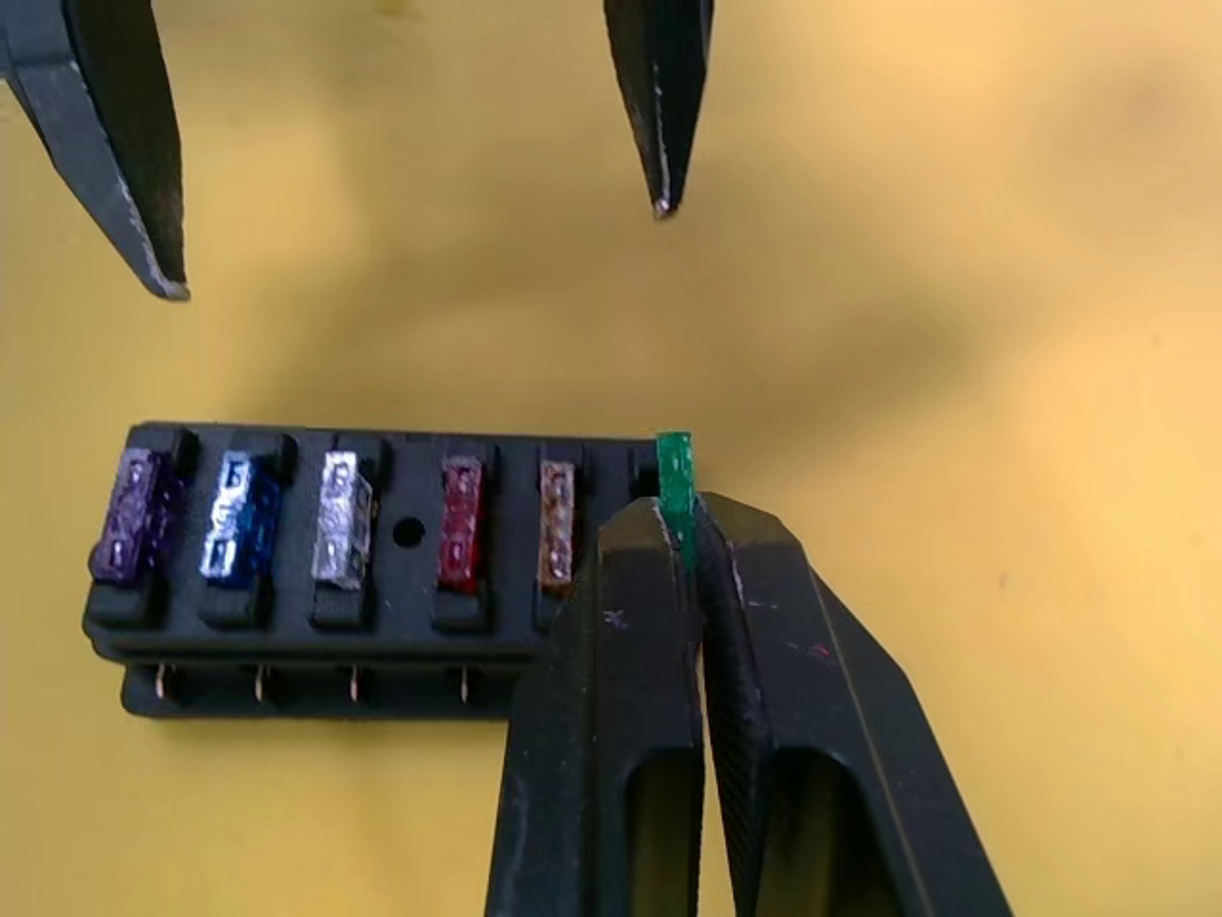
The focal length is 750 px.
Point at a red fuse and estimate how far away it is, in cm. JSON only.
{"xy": [461, 469], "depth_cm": 12.7}
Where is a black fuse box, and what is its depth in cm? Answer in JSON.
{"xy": [287, 644], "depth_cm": 11.9}
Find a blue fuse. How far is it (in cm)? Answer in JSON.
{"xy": [239, 539], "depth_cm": 11.8}
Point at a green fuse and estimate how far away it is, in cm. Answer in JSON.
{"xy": [676, 478], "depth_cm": 9.6}
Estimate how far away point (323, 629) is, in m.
0.119
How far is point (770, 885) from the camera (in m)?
0.065
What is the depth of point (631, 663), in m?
0.063
